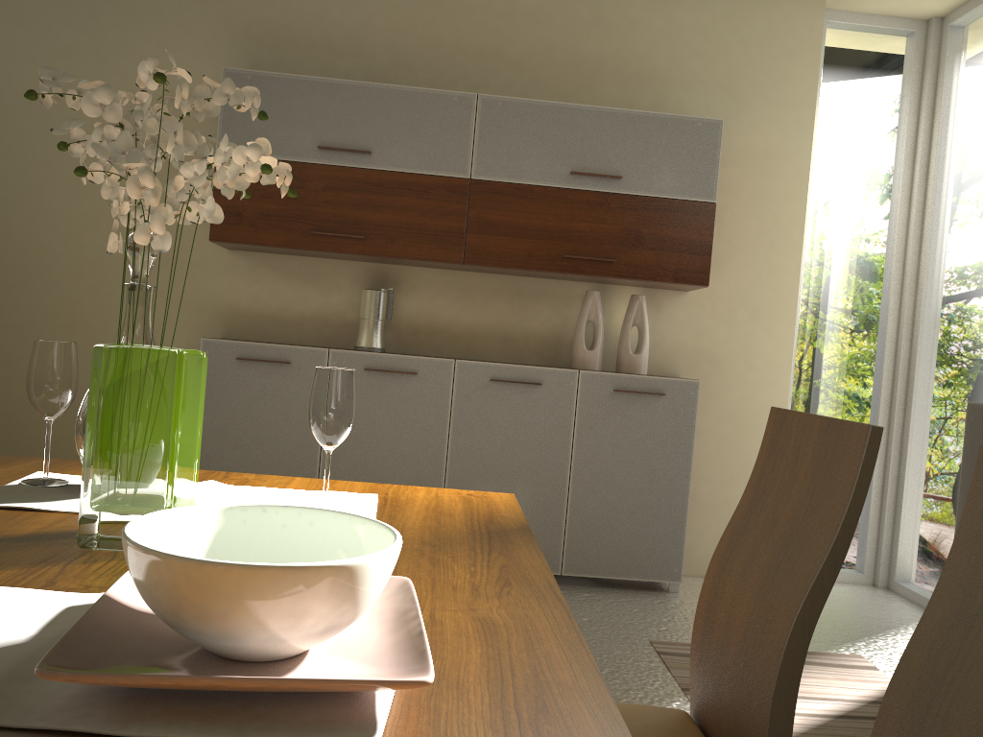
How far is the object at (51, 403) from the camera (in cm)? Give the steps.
Opposite edges: (52, 340), (49, 487)
True span ≈ 23.8 cm
Apparent span = √((52 - 49)² + (487 - 340)²) = 147 px
Focal length ≈ 850 px
Distance from the camera = focal length × true span / apparent span = 850 × 23.8 / 147 = 137.6 cm
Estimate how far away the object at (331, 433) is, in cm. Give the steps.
Opposite edges: (326, 366), (326, 490)
True span ≈ 19.5 cm
Apparent span = 490 - 366 = 124 px
Distance from the camera = focal length × true span / apparent span = 850 × 19.5 / 124 = 133.7 cm
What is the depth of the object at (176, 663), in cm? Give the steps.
Opposite edges: (40, 660), (432, 663)
True span ≈ 34.1 cm
Apparent span = √((432 - 40)² + (663 - 660)²) = 392 px
Distance from the camera = focal length × true span / apparent span = 850 × 34.1 / 392 = 73.9 cm
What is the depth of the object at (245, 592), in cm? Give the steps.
Opposite edges: (123, 550), (401, 550)
True span ≈ 24.2 cm
Apparent span = 401 - 123 = 278 px
Distance from the camera = focal length × true span / apparent span = 850 × 24.2 / 278 = 74.0 cm
